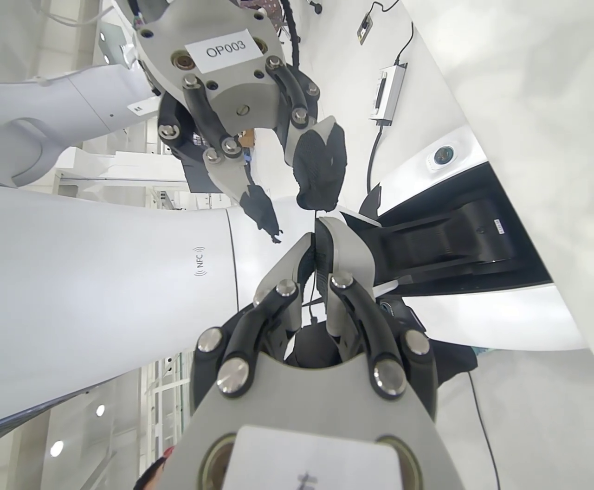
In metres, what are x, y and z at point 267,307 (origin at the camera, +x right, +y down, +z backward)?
(-0.018, 0.030, -0.079)

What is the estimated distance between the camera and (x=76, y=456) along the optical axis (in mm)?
3372

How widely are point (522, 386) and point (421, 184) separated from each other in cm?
80.8

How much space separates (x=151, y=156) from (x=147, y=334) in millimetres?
5732

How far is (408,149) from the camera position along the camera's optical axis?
3.467 ft

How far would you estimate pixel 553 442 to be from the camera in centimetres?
65.1

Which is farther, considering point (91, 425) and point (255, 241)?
point (91, 425)

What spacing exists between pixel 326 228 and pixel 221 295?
0.725 feet

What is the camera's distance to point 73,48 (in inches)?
147.68

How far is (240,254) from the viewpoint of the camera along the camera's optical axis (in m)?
0.283

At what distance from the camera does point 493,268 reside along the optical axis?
1.849ft

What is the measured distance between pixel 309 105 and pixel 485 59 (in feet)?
0.765

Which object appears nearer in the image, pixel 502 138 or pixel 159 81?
pixel 159 81

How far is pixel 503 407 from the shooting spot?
30.55 inches

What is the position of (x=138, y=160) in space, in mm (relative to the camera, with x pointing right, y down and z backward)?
(-3791, -1473, -4439)

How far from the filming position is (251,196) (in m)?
0.116

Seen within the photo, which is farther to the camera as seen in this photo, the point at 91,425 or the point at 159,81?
the point at 91,425
